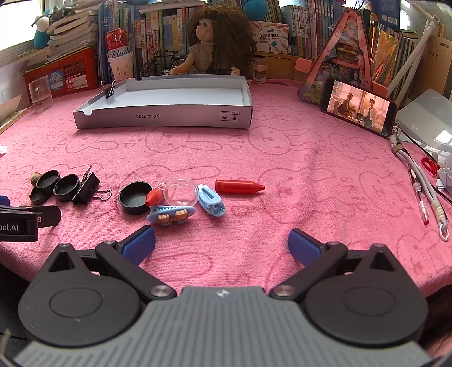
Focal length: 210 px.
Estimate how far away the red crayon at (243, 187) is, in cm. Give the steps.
Actual span ≈ 4.6 cm
Opposite edges: (215, 186), (264, 188)
Apparent span = √((264 − 215)² + (188 − 186)²) = 49 px
Depth = focal length × actual span ÷ apparent span = 210 × 4.6 ÷ 49 = 19.7 cm
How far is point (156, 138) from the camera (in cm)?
27.1
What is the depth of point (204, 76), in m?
0.453
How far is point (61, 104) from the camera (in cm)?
45.4
